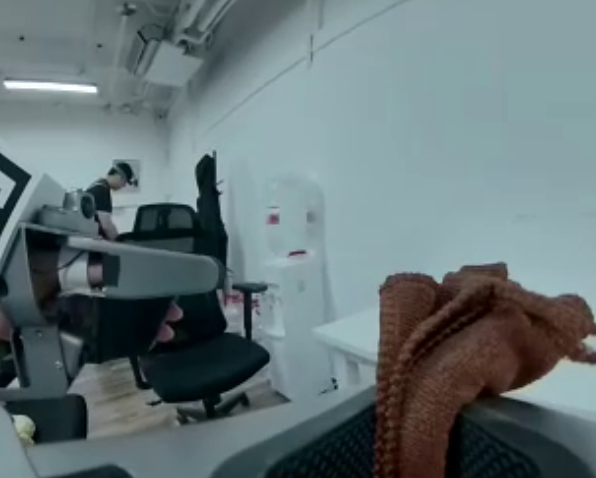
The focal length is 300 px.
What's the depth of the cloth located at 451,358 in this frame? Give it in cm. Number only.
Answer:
7.8
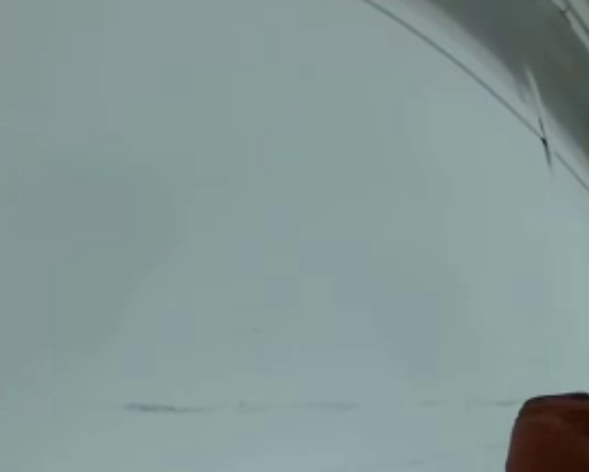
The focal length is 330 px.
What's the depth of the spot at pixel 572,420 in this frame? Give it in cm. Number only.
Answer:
12.4
